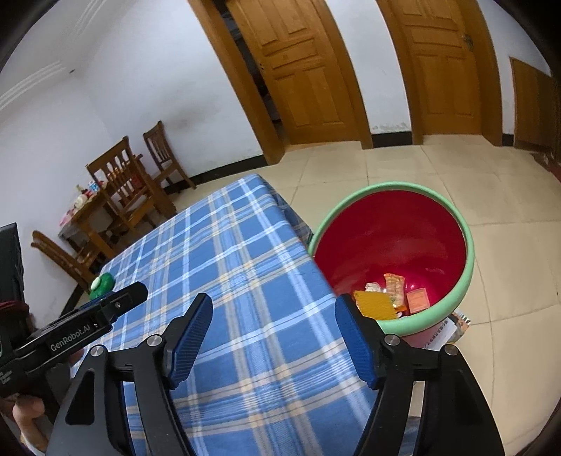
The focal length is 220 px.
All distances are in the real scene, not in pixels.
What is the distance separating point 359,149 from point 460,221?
164.7cm

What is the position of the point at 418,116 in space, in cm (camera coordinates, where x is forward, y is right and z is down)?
(121.9, 111.9, -97.0)

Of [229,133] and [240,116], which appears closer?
[240,116]

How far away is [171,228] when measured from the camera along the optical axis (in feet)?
1.572

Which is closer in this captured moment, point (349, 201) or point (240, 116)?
point (349, 201)

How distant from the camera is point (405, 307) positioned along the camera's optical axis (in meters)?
0.362

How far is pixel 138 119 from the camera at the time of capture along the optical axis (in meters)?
1.867

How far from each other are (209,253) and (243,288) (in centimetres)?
11.4

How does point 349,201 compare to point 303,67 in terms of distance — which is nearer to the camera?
point 349,201

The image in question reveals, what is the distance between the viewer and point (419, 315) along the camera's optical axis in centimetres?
16.4

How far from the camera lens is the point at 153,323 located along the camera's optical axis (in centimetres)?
27.3

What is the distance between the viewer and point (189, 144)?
203.2cm

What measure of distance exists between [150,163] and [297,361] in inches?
116.47

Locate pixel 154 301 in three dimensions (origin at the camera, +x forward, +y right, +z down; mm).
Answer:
(309, -200, 101)

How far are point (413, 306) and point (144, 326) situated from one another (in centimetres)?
48.2

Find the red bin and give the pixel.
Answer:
(468, 267)

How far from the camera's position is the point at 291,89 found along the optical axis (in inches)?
66.29

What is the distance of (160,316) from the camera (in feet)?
0.912
